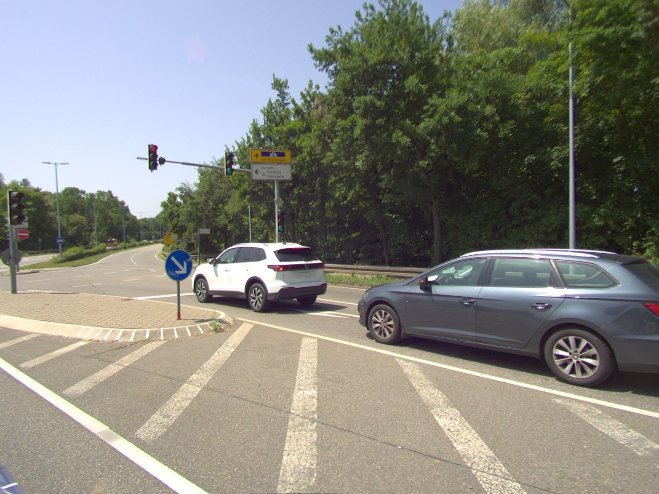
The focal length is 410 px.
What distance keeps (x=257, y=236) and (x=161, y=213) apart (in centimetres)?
3294

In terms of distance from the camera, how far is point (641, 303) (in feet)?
14.1

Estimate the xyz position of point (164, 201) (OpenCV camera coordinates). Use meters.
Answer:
(-24.07, -6.48, 58.44)

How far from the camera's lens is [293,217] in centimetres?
2730

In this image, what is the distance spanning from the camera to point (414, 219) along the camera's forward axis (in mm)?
24381

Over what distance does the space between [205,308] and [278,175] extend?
499 inches

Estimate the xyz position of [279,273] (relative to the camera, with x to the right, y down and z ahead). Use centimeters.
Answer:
(-116, 60, 942)

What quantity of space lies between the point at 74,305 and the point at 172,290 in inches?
203

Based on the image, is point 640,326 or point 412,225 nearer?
point 640,326

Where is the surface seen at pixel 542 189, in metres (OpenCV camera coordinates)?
(7.99, -2.09, 16.06)

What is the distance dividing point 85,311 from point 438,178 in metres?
14.9

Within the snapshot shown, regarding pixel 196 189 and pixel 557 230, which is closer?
pixel 557 230

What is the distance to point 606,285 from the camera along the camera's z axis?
14.7 feet

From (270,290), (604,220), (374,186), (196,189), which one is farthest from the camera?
(196,189)

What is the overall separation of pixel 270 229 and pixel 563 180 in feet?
73.8

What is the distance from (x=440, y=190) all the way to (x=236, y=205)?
2105 centimetres

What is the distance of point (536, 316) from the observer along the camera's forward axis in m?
4.86

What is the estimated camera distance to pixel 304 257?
9913 mm

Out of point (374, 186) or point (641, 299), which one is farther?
point (374, 186)

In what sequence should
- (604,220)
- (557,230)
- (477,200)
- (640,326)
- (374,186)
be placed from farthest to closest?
(374,186)
(477,200)
(557,230)
(604,220)
(640,326)

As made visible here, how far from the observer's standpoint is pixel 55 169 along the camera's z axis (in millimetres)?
40344

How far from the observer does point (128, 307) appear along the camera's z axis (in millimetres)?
9241

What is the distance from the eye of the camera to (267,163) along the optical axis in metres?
23.3
